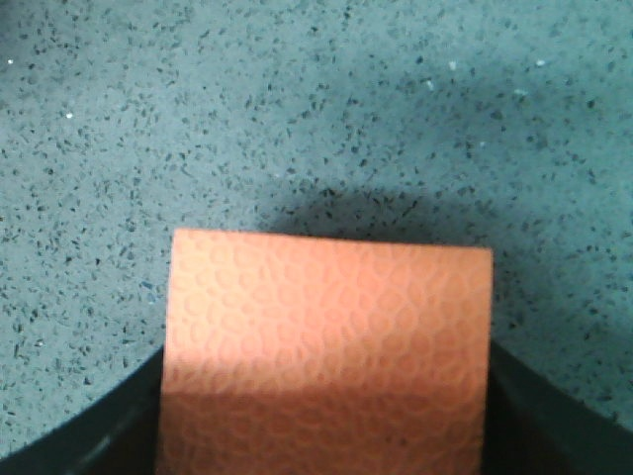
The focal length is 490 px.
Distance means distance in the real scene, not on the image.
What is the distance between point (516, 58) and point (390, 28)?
4.2 cm

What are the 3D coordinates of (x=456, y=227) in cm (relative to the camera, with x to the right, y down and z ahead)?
(4.5, 0.0, 15.4)

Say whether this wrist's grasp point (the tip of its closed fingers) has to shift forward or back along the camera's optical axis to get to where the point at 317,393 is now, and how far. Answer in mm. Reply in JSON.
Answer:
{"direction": "back", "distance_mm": 35}

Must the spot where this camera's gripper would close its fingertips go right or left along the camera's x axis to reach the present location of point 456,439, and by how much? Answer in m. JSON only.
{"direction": "right", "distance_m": 0.017}

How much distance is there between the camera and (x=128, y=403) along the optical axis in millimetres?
78

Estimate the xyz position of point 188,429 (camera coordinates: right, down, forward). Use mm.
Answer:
(-19, 30, 73)

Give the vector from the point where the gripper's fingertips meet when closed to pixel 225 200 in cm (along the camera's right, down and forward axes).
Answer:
(-3.2, -4.0, 4.6)

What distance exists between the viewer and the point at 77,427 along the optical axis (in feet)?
0.233

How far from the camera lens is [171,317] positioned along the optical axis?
3.40 inches

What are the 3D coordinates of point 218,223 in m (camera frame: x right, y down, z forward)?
(-0.032, -0.001, 0.162)

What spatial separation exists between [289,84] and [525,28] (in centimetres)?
7.9

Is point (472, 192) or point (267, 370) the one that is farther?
point (472, 192)

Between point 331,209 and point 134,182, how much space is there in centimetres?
6.8

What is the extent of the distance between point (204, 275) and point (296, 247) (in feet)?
0.057

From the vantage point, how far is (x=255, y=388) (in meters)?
0.083

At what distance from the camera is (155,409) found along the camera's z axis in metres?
0.082

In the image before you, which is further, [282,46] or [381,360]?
[282,46]

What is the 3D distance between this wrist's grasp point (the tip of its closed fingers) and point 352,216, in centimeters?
5.5

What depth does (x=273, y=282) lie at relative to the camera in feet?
0.282

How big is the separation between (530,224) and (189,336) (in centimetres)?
11.3

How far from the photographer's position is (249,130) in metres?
0.164

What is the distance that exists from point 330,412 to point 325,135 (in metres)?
0.101

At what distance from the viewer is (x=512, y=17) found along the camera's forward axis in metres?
0.159

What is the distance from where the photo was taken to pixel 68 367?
162mm

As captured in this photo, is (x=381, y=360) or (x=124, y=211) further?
(x=124, y=211)
